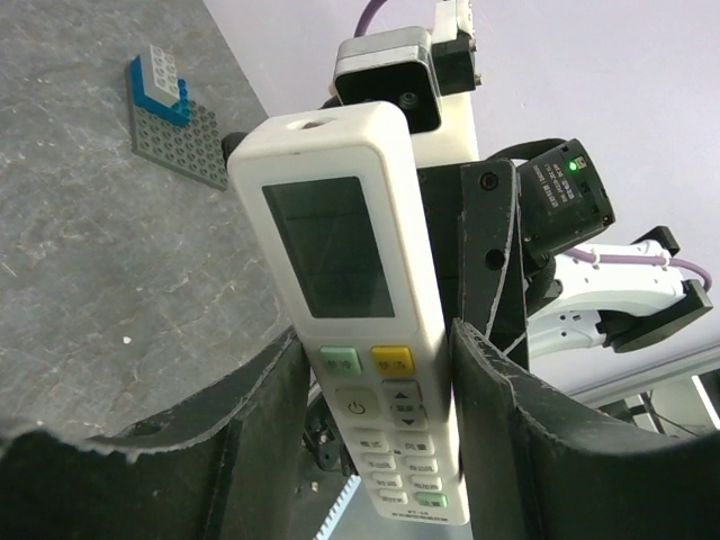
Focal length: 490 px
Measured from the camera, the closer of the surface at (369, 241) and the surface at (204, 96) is the surface at (369, 241).
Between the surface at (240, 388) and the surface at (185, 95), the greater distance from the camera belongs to the surface at (185, 95).
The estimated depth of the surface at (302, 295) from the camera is 11.4 centimetres.
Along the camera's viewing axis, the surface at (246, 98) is 80.1 centimetres out.
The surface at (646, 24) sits 66.6 centimetres from the camera.
